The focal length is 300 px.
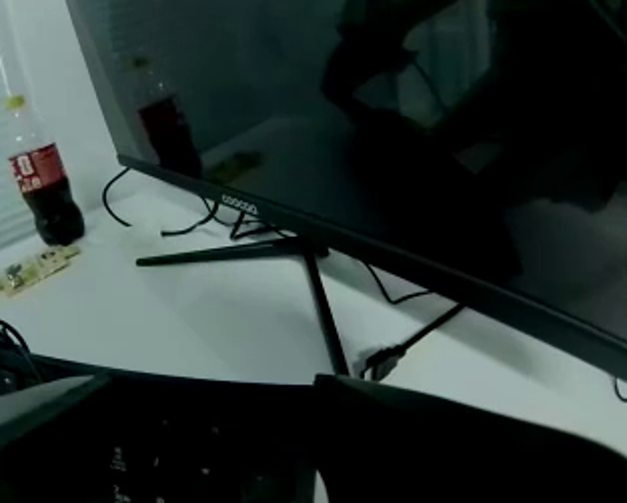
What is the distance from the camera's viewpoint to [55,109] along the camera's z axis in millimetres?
394

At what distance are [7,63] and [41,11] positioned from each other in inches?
4.68

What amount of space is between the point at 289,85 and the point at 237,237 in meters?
0.267

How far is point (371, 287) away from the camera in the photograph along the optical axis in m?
0.320

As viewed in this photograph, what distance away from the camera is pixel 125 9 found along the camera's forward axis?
7.47 inches

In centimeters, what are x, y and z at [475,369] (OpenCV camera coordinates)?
(13.2, 9.1, 23.7)

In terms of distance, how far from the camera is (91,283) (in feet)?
1.012

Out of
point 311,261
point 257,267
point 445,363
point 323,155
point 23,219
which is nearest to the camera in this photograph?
point 323,155

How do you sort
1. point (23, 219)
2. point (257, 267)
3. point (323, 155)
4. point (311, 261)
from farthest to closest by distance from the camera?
point (23, 219), point (257, 267), point (311, 261), point (323, 155)

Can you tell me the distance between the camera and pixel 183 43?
17.8 centimetres

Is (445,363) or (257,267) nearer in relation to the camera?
(445,363)

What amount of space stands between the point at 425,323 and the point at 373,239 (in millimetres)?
140

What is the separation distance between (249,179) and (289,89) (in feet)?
0.266

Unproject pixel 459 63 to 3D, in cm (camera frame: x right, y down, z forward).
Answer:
(5.7, -6.7, 10.3)

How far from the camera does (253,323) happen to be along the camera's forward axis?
0.273 metres

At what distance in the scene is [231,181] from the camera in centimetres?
23.5

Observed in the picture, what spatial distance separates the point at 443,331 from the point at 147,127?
35.6 centimetres

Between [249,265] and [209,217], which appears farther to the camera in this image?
[209,217]

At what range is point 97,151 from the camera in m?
0.490

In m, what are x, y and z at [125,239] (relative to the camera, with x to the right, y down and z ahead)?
(-0.283, -0.017, 0.401)

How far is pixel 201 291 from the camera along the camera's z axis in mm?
308

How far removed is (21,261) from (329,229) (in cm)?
49.6

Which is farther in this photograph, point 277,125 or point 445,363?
point 445,363
